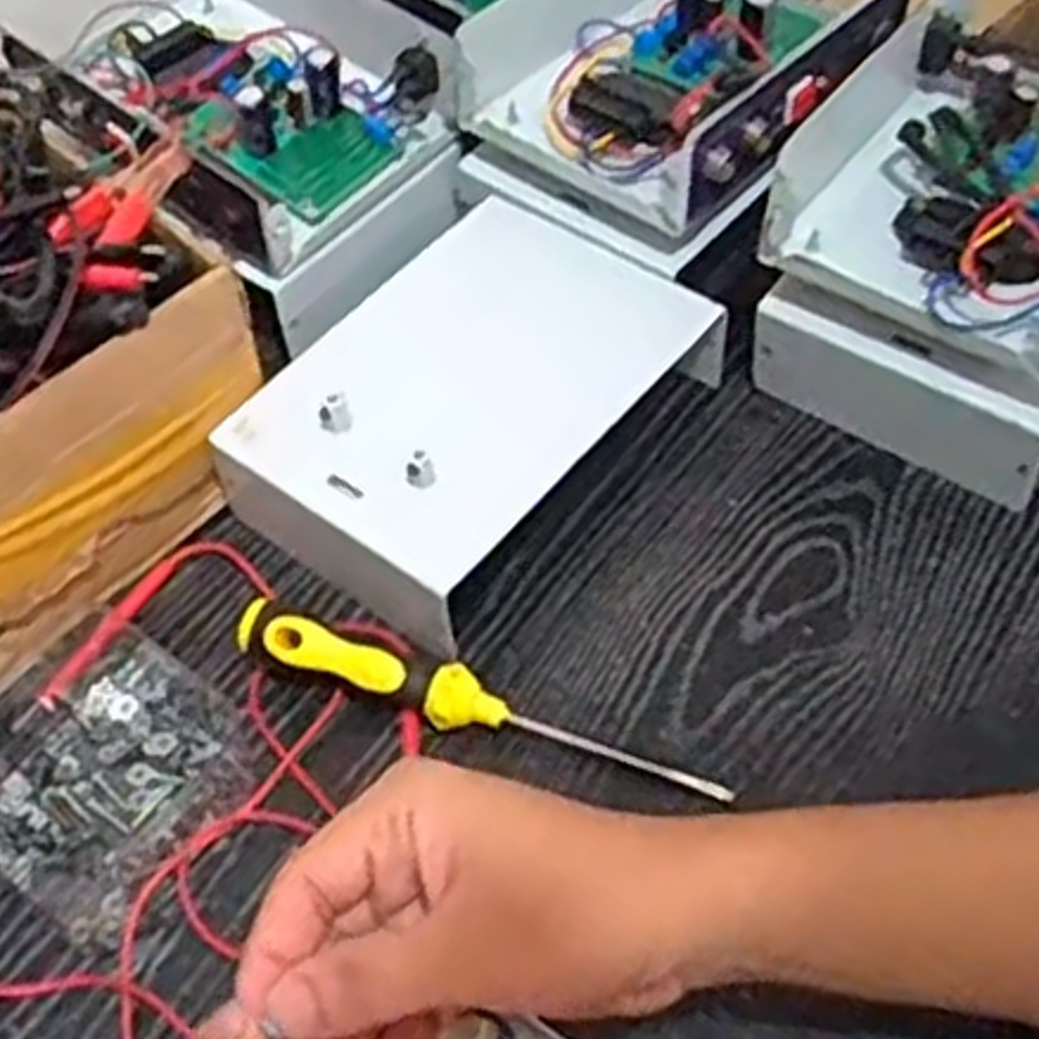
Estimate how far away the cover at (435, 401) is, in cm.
67.8
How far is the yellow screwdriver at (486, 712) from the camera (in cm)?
59.7
